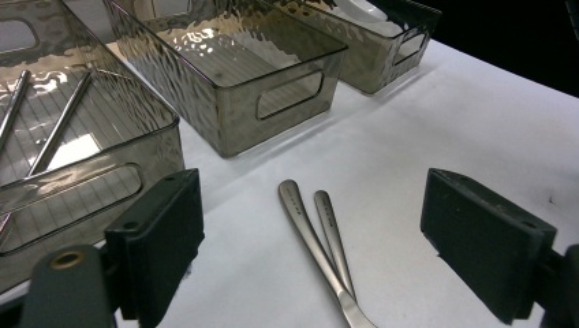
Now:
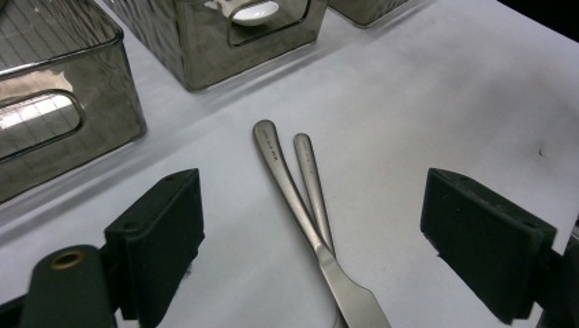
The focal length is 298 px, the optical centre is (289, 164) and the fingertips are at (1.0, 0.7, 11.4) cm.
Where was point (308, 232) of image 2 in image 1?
[330, 278]
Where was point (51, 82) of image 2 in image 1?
[127, 158]
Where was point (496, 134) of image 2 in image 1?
[504, 184]
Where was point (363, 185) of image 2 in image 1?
[380, 235]
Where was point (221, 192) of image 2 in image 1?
[252, 243]
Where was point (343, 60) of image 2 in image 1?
[355, 124]
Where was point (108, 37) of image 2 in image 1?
[166, 121]
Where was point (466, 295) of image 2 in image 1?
out of view
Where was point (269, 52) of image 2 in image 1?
[290, 121]
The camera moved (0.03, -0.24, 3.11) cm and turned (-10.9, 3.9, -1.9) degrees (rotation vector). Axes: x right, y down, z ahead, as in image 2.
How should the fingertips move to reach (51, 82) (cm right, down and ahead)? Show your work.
Same point in image 1: (127, 158)
Lens distortion: small
With the camera's turn undone = (127, 158) rotated by (10.9, -3.9, 1.9) degrees = (96, 93)
Shift in x = 96 - 51 = 45 px
Pixels from centre = 96 - 289 = -193 px
Depth = (focal length × move right - pixels from centre × move ahead) / shift = (298 × 0.03 - (-193) × 3.11) / 45 = (8.94 - (-600.23)) / 45 = 609.17 / 45 = 13.5 cm
Right of the camera = (x - centre x) × depth / focal length = (51 - 289) × 13.5 / 298 = -10.8 cm
Down from the camera = (y - centre y) × depth / focal length = (82 - 164) × 13.5 / 298 = -3.7 cm
From the fingertips = (right, down, depth) - fingertips = (-10.8, -3.7, 13.5) - (1.0, 0.7, 11.4) = (-11.8, -4.4, 2.1) cm
Is that point where the fingertips would close? no
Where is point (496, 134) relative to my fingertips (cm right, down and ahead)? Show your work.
Same point in image 1: (504, 184)
Lens distortion: small
With the camera's turn undone = (504, 184) rotated by (10.9, -3.9, 1.9) degrees = (475, 134)
Shift in x = 475 - 496 = -21 px
Pixels from centre = 475 - 289 = 186 px
Depth = (focal length × move right - pixels from centre × move ahead) / shift = (298 × 0.03 - 186 × 3.11) / (-21) = (8.94 - 578.46) / (-21) = -569.52 / (-21) = 27.1 cm
Right of the camera ≈ 19.1 cm
Down from the camera ≈ -2.7 cm
From the fingertips = (right, down, depth) - fingertips = (19.1, -2.7, 27.1) - (1.0, 0.7, 11.4) = (18.1, -3.4, 15.7) cm
Is that point where the fingertips would close? no
